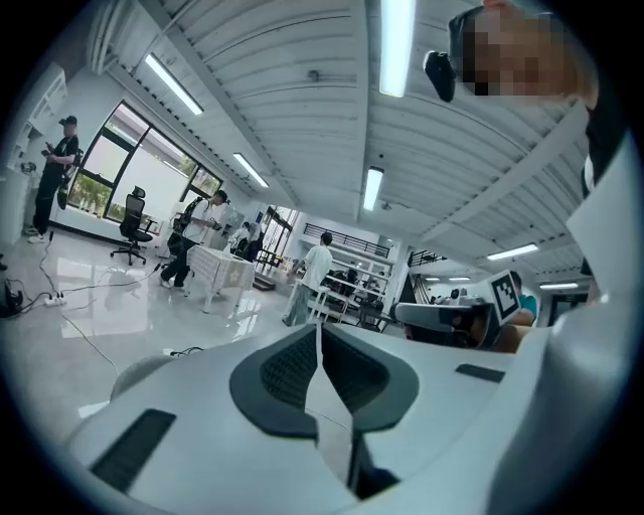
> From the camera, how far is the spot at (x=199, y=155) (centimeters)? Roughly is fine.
about 283 cm
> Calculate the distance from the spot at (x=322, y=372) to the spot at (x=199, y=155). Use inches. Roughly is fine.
about 200 in
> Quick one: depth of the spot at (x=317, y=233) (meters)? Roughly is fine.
about 5.05 m
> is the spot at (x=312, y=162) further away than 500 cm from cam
no
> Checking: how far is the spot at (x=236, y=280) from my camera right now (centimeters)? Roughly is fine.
about 201 cm
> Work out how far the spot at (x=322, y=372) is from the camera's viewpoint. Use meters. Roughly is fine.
about 1.52 m
